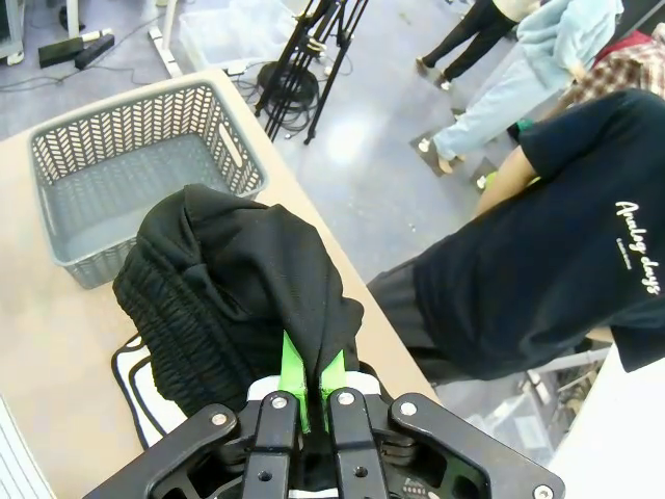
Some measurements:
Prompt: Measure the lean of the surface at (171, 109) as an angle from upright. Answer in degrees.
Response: 2 deg.

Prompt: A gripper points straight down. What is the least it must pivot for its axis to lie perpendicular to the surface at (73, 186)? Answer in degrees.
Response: 1 deg.

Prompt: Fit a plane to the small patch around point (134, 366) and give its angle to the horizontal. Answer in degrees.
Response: 39 deg.

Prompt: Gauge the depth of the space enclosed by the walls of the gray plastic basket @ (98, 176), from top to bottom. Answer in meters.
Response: 0.115 metres.

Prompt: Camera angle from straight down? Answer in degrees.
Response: 33 deg.

